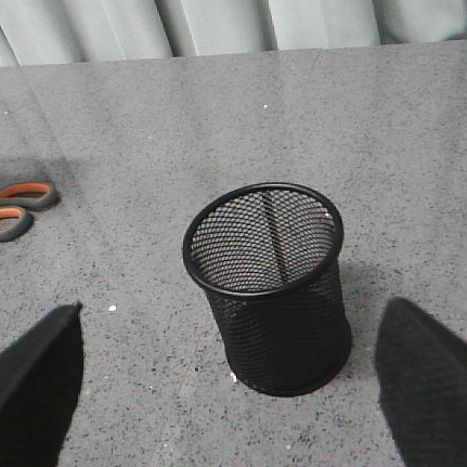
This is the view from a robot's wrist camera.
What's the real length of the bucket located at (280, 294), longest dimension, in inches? 5.0 inches
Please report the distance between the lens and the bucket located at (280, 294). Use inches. 10.3 inches
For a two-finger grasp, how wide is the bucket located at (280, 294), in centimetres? 7.7 centimetres
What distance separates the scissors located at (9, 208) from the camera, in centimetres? 51.2 centimetres
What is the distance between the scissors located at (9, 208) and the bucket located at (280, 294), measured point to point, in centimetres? 34.8 centimetres
